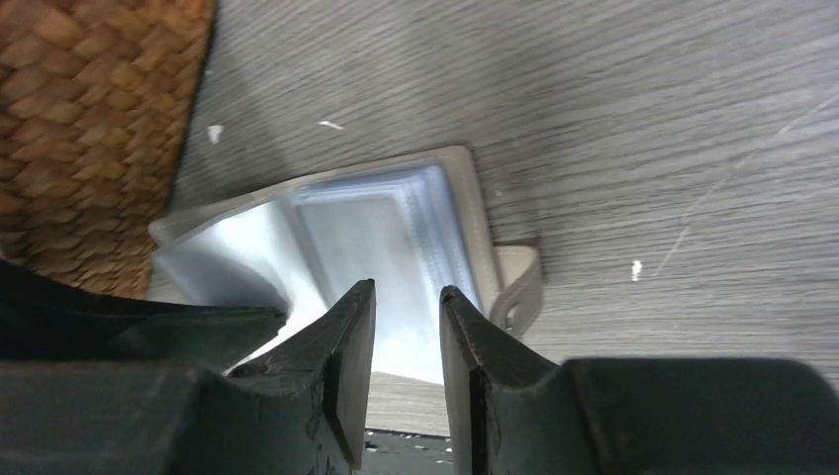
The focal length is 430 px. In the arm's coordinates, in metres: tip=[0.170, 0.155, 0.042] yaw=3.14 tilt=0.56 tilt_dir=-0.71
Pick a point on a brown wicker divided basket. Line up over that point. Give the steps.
Brown wicker divided basket: at (103, 56)
Going straight down, the gripper lands at: (426, 269)
Gap right in the picture: about -0.115 m
Gap up in the picture: about 0.073 m
Picture right, in the arm's axes = (cos(yaw), sin(yaw)) = (cos(3.14), sin(3.14)) = (-1.000, 0.002)
Picture up, in the arm's axes = (-sin(yaw), cos(yaw)) = (-0.002, -1.000)
Move = gap right * picture right + gap up * picture up = -0.115 * (-1.000, 0.002) + 0.073 * (-0.002, -1.000) = (0.115, -0.073) m
Goal = tip + move = (0.170, 0.155) + (0.115, -0.073) = (0.285, 0.082) m
Length of the move = sqrt(0.115^2 + (-0.073)^2) = 0.136 m
Lined up before moving (within 0.02 m)? 0.136 >= 0.02, so no
